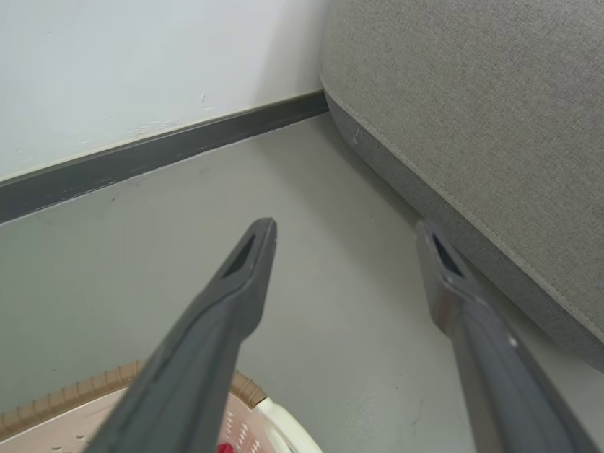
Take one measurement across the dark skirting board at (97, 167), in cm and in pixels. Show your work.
Actual size ≈ 4.2 cm
Edge pixels: (93, 153), (104, 187)
Size in pixels = sqrt((104 - 93)^2 + (187 - 153)^2) = 36 px
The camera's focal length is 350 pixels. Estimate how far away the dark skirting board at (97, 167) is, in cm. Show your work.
Depth = focal length * actual size / size in pixels = 350 * 4.2 / 36 = 40.8 cm
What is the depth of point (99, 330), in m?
0.323
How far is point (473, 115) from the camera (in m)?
0.324
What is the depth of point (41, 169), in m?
0.365
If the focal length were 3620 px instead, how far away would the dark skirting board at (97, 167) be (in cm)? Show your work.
Depth = focal length * actual size / size in pixels = 3620 * 4.2 / 36 = 422.3 cm
